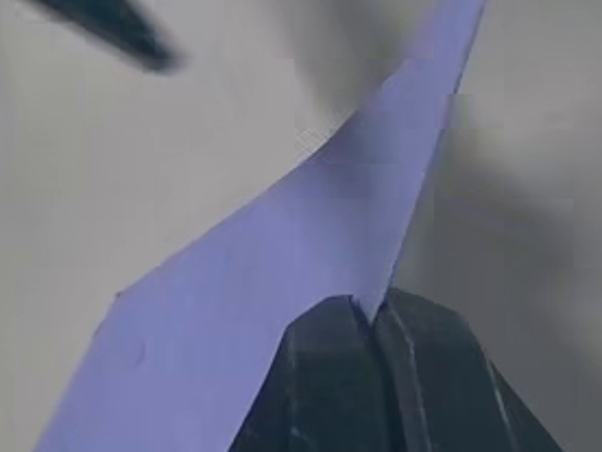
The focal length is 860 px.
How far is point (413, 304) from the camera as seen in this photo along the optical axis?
8.5 centimetres

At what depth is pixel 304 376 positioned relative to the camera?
74 mm

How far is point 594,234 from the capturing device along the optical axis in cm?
12.5

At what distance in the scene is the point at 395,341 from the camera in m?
0.08

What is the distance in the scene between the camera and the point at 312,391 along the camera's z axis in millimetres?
72

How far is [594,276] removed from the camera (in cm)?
12.3

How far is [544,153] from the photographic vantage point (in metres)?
0.13

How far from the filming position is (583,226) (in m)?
0.13

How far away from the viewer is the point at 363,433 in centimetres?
6.9
